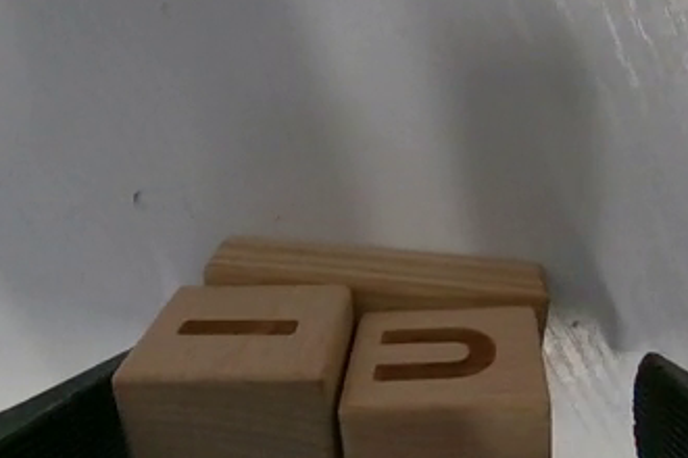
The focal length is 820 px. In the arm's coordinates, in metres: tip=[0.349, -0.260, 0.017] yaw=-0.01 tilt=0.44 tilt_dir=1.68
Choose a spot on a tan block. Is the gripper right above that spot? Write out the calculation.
Tan block: at (228, 388)
Spot straight below the gripper: (394, 370)
Error right in the image: about -0.019 m
Error up in the image: about 0.017 m, ignoring height (the point only appears below the landing spot because of the viewpoint)
Image right, in the arm's axes = (cos(yaw), sin(yaw)) = (cos(-0.01), sin(-0.01)) = (1.000, -0.010)
Image up, in the arm's axes = (-sin(yaw), cos(yaw)) = (0.010, 1.000)
Move = error right * image right + error up * image up = -0.019 * (1.000, -0.010) + 0.017 * (0.010, 1.000) = (-0.019, 0.017) m
Goal = tip + move = (0.349, -0.260) + (-0.019, 0.017) = (0.330, -0.243) m
Length of the move = sqrt((-0.019)^2 + 0.017^2) = 0.025 m
Lined up (within 0.02 m)? 0.025 >= 0.02, so no
